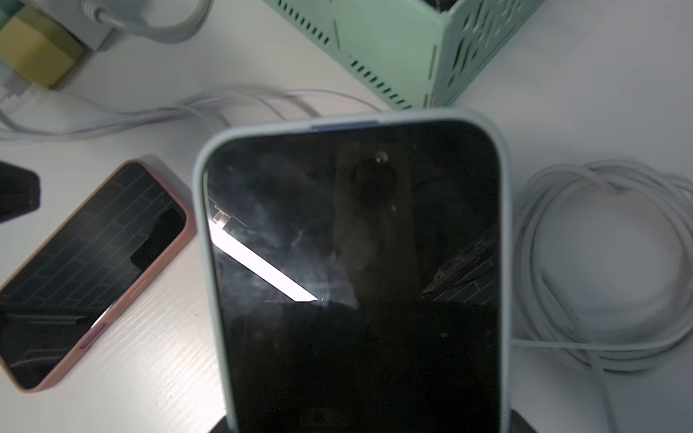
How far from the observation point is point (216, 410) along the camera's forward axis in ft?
0.653

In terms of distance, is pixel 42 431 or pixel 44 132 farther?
pixel 44 132

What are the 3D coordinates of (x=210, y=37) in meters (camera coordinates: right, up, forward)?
(-0.110, 0.135, 0.278)

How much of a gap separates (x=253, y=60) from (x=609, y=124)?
0.269 meters

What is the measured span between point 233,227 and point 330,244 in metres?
0.023

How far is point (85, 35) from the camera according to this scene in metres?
0.265

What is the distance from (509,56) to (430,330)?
0.787 ft

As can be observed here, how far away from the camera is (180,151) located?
0.828 feet

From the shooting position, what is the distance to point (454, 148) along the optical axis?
7.4 cm

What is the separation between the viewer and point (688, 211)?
7.94 inches

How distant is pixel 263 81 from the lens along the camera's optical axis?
26.2cm

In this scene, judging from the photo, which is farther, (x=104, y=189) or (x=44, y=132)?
(x=44, y=132)

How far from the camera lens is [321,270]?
0.257ft

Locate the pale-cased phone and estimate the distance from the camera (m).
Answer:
(354, 290), 0.078 m

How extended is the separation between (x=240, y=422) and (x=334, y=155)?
66mm

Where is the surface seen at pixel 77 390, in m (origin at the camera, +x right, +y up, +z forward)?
(-0.176, -0.107, 0.213)

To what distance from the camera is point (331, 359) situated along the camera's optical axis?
79 millimetres

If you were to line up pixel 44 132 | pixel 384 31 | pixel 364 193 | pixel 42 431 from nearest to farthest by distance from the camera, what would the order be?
pixel 364 193 → pixel 384 31 → pixel 42 431 → pixel 44 132
